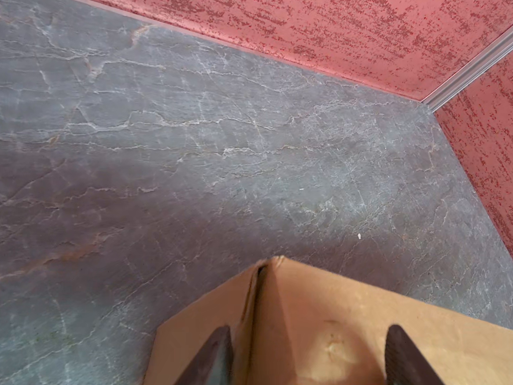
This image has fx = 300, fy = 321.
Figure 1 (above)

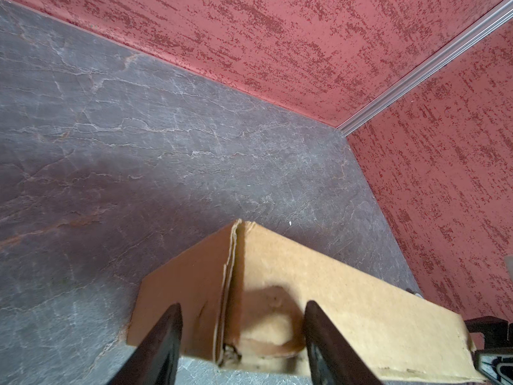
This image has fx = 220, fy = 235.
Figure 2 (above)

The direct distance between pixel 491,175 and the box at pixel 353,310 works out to twenty-eight inches.
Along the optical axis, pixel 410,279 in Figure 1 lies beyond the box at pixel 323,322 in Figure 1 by eleven inches.
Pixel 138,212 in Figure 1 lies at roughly eleven inches from the camera.
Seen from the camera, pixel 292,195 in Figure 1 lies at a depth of fourteen inches.
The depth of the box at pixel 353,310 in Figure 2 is five inches.
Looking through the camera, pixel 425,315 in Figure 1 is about five inches away.
